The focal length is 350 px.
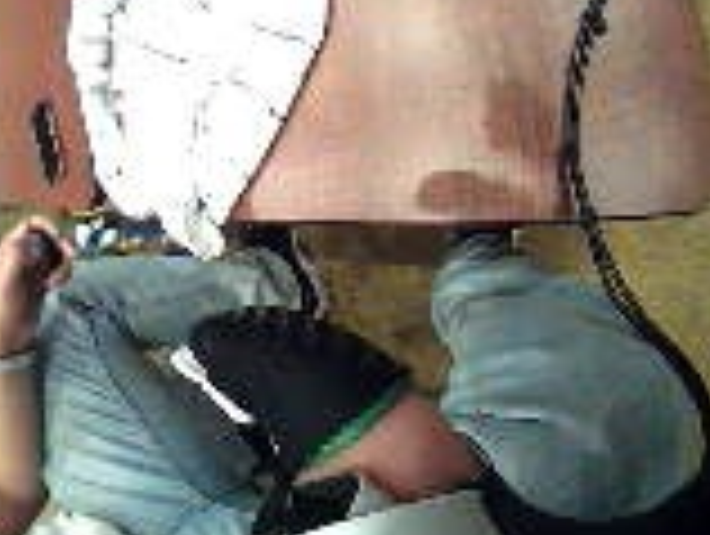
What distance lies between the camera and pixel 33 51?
0.360 metres

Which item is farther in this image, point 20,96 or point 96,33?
point 20,96

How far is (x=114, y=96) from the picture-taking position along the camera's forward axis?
0.776ft

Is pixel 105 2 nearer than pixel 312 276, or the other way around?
pixel 105 2

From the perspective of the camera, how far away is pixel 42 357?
13.01 inches

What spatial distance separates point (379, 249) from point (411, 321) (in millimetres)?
153

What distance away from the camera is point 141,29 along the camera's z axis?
0.677ft

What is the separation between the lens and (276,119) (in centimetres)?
25.0

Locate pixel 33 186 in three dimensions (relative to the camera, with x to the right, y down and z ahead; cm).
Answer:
(-59.7, -12.4, 45.5)

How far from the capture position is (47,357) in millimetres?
333

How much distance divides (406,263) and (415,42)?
0.477m

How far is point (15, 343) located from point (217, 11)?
0.416 m

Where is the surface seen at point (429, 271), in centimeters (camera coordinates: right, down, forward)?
(13.1, 1.0, 65.5)

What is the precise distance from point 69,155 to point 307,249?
48.6 centimetres

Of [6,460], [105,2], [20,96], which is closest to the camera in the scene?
[105,2]

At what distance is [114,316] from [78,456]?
19.8cm

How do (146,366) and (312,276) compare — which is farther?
(312,276)

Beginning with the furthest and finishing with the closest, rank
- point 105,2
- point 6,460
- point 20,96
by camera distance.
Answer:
point 20,96
point 6,460
point 105,2

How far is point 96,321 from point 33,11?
0.619 meters

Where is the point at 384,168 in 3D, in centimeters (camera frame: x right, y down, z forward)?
(2.3, -6.7, 24.7)

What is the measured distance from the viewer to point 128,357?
38.8 centimetres

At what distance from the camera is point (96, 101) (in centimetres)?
23.0

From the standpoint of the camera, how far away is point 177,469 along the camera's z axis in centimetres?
34.9
